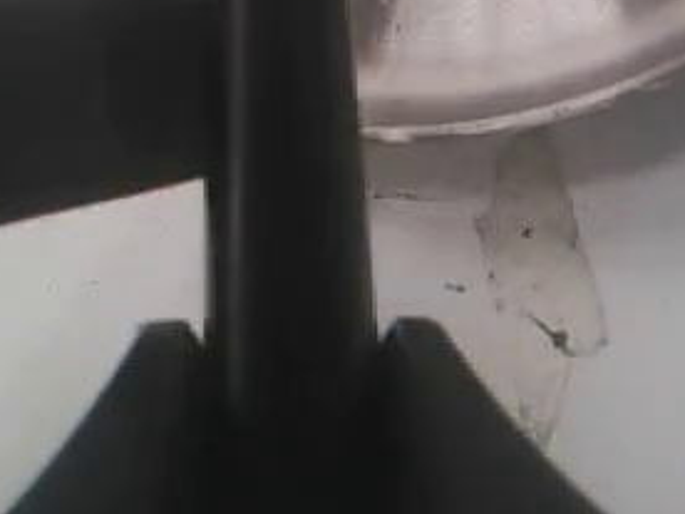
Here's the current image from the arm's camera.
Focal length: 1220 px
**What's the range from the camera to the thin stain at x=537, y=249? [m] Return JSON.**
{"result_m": 0.254}

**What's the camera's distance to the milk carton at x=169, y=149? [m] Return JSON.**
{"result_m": null}

